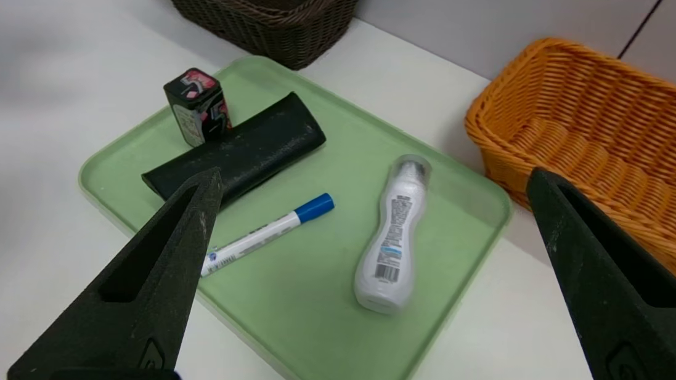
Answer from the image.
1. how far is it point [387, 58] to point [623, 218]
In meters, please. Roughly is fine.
0.35 m
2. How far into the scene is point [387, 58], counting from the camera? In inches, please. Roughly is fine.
22 in
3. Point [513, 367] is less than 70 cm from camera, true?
Yes
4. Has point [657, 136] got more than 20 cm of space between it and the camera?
Yes
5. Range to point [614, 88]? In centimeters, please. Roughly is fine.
42 cm
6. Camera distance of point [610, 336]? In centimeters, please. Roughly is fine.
8 cm
